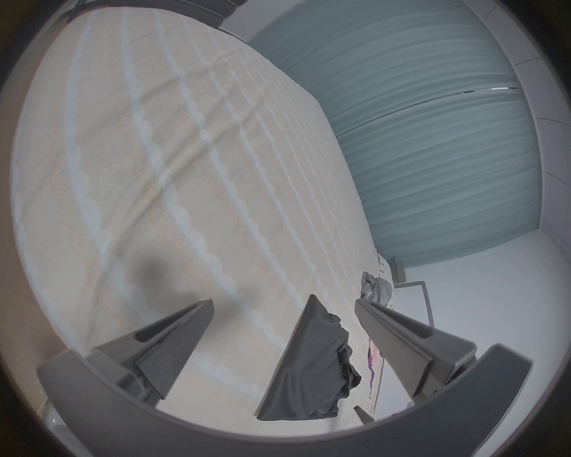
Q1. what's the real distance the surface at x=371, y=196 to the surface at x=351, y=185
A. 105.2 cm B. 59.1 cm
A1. B

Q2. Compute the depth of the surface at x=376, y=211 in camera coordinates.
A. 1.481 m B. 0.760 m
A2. A

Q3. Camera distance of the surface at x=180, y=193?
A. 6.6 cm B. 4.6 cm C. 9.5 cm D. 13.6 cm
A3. D

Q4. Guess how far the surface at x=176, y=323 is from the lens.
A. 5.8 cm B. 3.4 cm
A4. A

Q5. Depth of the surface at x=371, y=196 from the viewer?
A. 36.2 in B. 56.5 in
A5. B

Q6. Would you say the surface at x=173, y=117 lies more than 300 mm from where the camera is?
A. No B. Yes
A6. A

